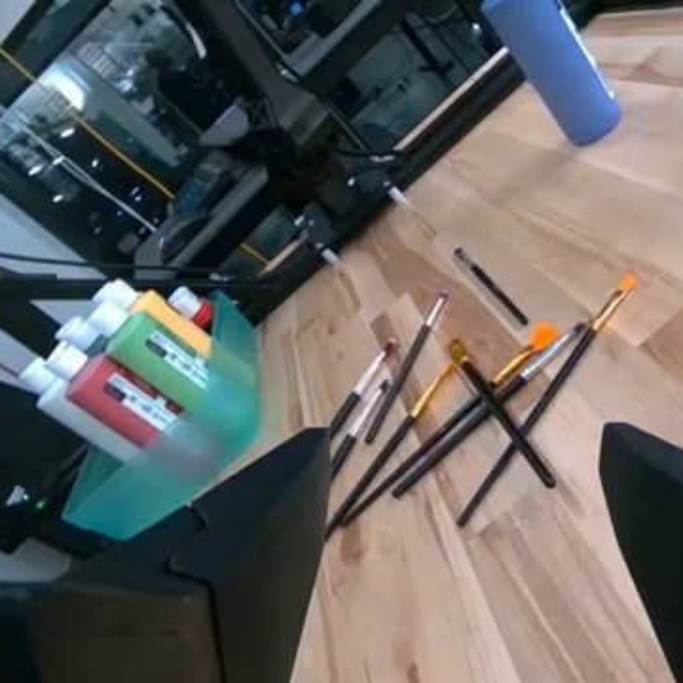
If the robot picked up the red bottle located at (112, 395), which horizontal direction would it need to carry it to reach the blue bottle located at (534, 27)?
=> Right
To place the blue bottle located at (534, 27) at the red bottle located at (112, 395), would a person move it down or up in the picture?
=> Down
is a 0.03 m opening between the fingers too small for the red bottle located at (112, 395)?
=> Yes
